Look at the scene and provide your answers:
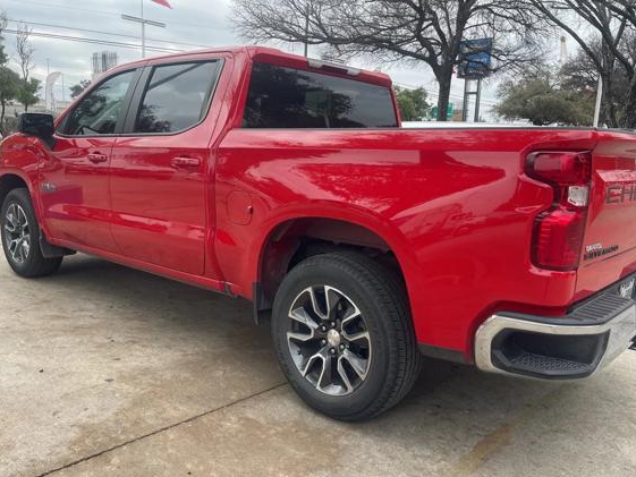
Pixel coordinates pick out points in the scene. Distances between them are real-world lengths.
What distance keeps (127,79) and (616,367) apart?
3.86 meters

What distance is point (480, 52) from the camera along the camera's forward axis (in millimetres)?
19010

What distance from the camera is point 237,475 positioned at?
8.26ft

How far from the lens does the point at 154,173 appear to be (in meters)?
3.74

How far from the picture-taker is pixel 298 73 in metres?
3.79

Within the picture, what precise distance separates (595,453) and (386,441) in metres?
0.99

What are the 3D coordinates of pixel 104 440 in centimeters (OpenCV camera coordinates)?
(-97, 92, 274)

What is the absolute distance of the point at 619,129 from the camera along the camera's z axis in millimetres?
2455

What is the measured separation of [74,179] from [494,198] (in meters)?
3.34

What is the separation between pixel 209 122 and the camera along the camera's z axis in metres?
3.49

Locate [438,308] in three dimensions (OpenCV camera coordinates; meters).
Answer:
(0.51, 0.30, 2.52)

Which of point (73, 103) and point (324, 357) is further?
point (73, 103)

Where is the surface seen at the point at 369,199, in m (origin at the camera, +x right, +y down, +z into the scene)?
(0.23, -0.17, 2.66)

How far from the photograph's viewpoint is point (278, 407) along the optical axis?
314 centimetres

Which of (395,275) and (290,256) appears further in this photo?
(290,256)

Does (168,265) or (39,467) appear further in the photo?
(168,265)

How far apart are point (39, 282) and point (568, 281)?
15.1 feet

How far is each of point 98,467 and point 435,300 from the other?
159cm

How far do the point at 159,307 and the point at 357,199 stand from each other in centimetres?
261

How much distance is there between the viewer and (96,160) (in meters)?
4.21

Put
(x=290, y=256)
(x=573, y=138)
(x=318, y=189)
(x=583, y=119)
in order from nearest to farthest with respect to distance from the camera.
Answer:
(x=573, y=138) < (x=318, y=189) < (x=290, y=256) < (x=583, y=119)

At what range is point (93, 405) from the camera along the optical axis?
10.1 ft

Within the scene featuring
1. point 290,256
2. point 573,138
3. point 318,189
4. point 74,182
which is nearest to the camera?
point 573,138
